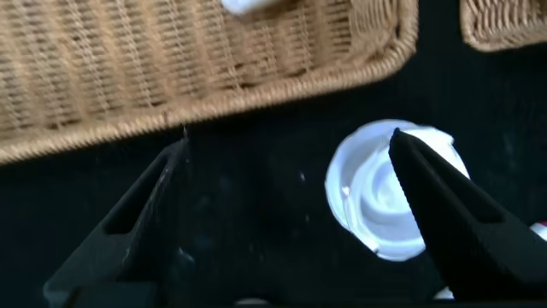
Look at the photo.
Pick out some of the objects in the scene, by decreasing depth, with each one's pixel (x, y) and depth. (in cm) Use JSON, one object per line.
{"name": "white object", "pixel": [365, 195], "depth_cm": 20.4}
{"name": "wicker basket", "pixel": [487, 25], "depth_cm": 19.7}
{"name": "wicker basket", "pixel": [74, 74], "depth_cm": 18.2}

